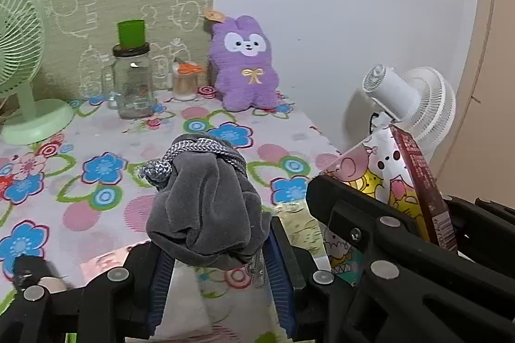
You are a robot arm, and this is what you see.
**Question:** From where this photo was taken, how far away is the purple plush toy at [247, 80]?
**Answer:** 21.7 inches

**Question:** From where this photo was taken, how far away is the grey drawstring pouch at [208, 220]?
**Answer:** 3.6 inches

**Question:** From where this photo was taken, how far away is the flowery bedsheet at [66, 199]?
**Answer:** 13.8 inches

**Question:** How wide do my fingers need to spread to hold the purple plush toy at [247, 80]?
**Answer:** 4.5 inches

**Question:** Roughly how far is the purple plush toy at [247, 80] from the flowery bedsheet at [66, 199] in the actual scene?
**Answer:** 15.4 inches

